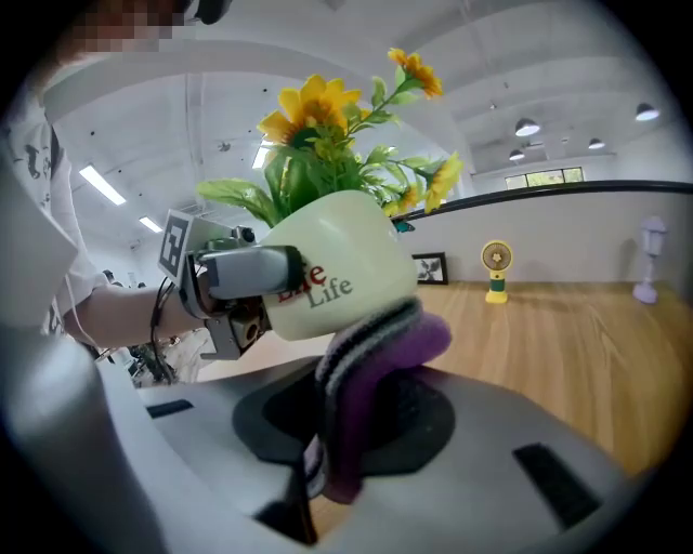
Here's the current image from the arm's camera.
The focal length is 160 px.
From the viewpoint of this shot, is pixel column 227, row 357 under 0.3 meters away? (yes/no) yes
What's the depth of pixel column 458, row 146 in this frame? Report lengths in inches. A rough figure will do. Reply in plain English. In this image, the depth of pixel column 458, row 146 is roughly 113 inches.
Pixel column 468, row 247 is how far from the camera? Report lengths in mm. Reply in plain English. Pixel column 468, row 247 lies at roughly 433 millimeters from the camera.
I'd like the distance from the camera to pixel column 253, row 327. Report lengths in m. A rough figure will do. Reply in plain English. From the lens, pixel column 253, row 327 is about 0.15 meters away.
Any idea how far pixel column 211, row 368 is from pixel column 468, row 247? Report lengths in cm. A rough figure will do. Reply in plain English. The distance separating pixel column 211, row 368 and pixel column 468, row 247 is roughly 88 centimeters.
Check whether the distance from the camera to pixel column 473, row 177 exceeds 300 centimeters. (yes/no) yes
